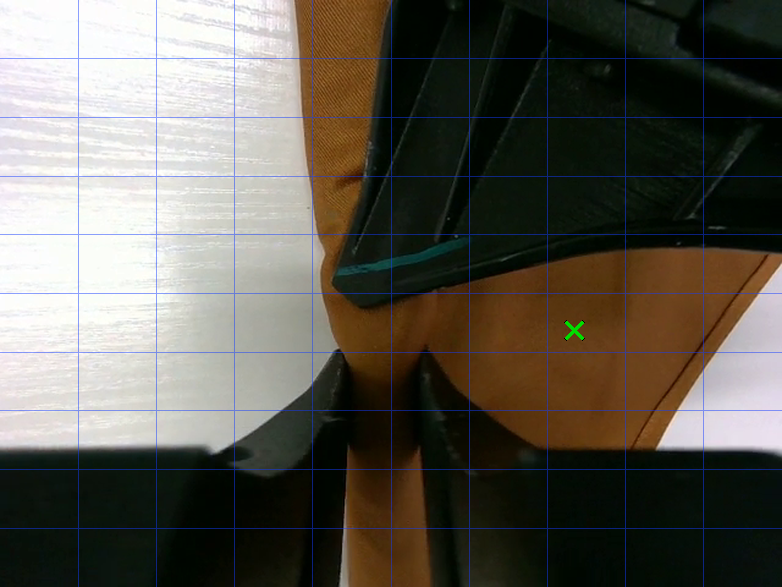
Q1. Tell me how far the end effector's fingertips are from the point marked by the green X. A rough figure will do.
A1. 8 cm

